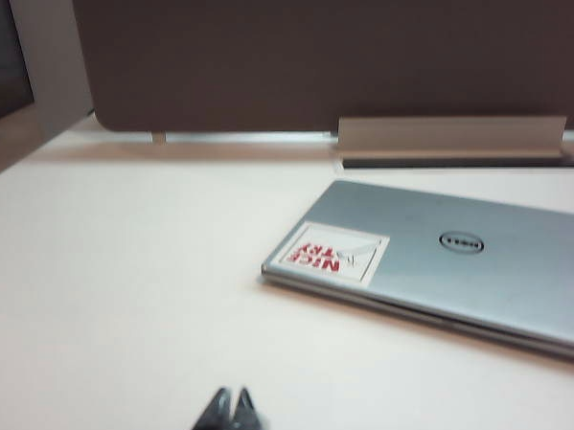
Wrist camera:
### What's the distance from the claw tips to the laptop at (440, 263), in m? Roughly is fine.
~0.34 metres

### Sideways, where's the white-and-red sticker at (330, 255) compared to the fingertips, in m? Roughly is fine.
0.06 metres to the right

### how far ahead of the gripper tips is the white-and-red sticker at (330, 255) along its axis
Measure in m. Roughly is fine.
~0.28 metres

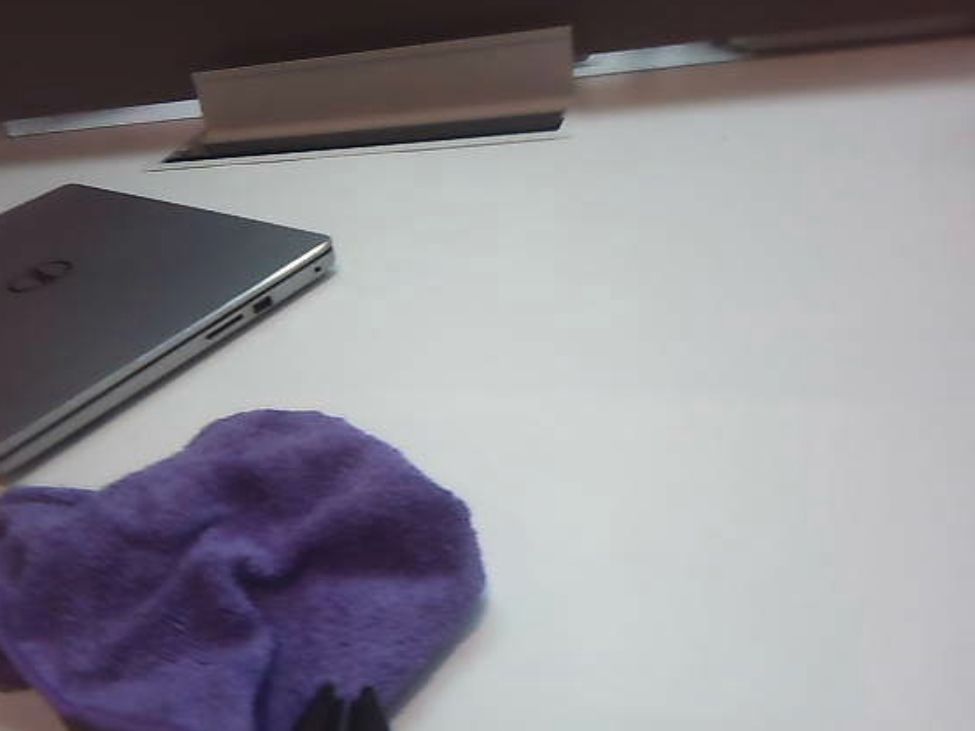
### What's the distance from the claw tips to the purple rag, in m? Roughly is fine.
~0.16 metres

